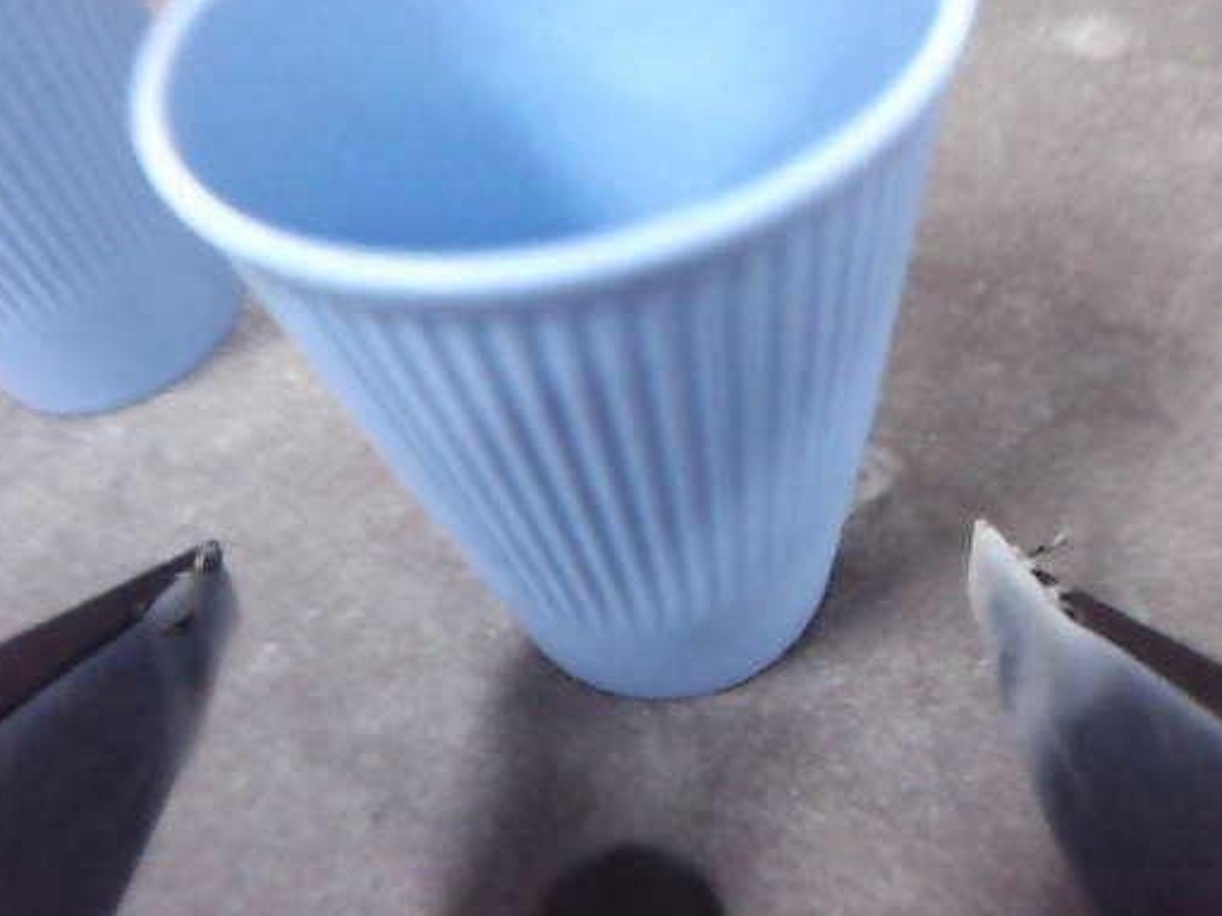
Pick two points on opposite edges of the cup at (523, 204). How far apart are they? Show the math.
Physical size ≈ 7.9 cm
Edges: (132, 107), (898, 298)
Size in pixels = sqrt((898 - 132)^2 + (298 - 107)^2) = 789 px
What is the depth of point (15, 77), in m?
0.17
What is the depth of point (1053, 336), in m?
0.20
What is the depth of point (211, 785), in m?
0.17
